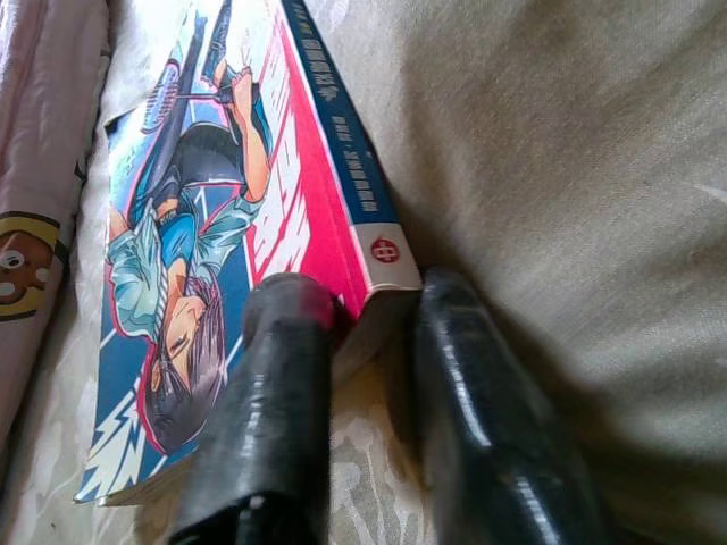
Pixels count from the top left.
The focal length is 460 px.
The spot at (173, 387) is at a depth of 0.164 m.
Of the spot at (612, 392) and the comic book at (228, 228), the shallower in depth is the spot at (612, 392).
The distance from the camera to the spot at (111, 385) comes out to 0.198 m.
Measured from the camera, the closer of the spot at (423, 34) and the spot at (297, 519) is the spot at (297, 519).
The real-world distance between the comic book at (228, 228) and the spot at (501, 156) is approximately 0.108 m.
